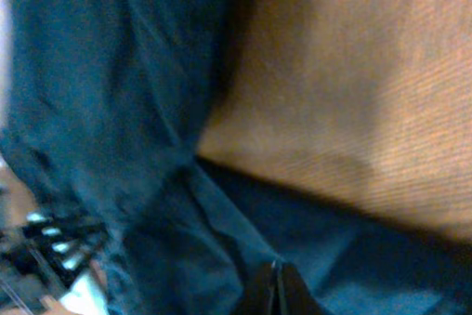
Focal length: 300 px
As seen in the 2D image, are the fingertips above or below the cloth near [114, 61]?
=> below
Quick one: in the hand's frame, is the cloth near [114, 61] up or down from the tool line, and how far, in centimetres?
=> up by 5.0 centimetres
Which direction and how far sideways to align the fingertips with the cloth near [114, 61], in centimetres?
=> left by 11.8 centimetres
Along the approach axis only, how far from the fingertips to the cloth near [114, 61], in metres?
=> 0.156 metres
